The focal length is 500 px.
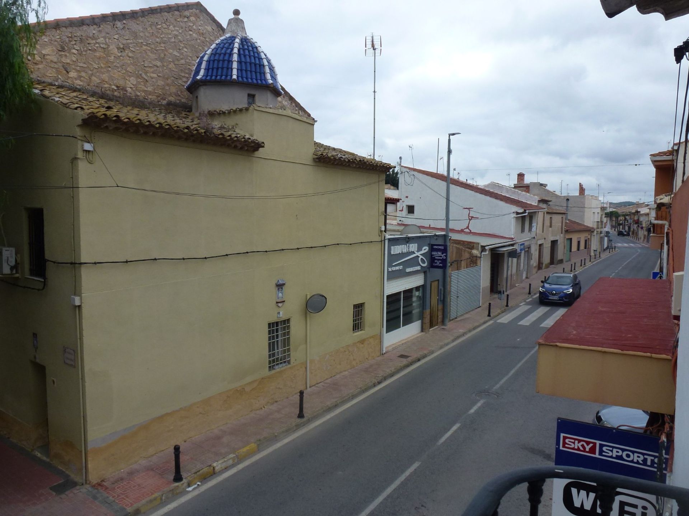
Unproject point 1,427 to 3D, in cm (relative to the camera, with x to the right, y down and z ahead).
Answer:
(-750, 371, 1083)

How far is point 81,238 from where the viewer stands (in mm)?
8422

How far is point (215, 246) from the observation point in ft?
35.6

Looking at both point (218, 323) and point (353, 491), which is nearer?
point (353, 491)

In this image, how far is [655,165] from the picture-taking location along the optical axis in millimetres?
20672

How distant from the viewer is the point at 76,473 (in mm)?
8852

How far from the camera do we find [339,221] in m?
14.8

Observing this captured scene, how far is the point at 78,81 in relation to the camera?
11.1m

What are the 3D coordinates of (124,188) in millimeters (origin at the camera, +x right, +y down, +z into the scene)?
(-4028, -1277, 9062)

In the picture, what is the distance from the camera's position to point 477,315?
23.9 meters

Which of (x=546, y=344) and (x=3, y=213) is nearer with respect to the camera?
(x=546, y=344)

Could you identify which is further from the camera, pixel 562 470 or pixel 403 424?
pixel 403 424

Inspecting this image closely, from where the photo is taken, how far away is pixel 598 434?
510 centimetres

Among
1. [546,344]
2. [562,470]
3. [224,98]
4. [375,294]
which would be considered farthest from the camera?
[375,294]

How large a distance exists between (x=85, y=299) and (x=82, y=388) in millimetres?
1570

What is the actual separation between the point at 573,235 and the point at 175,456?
5106 centimetres

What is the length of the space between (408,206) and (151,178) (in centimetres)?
2458

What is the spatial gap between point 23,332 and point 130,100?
575 cm

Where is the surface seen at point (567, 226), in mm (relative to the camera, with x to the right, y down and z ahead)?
(22153, -3124, 49281)

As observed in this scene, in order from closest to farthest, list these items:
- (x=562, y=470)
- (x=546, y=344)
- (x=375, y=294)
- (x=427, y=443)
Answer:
(x=562, y=470) < (x=546, y=344) < (x=427, y=443) < (x=375, y=294)

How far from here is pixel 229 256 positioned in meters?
11.2

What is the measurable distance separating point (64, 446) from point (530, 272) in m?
34.6

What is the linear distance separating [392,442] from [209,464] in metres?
3.76
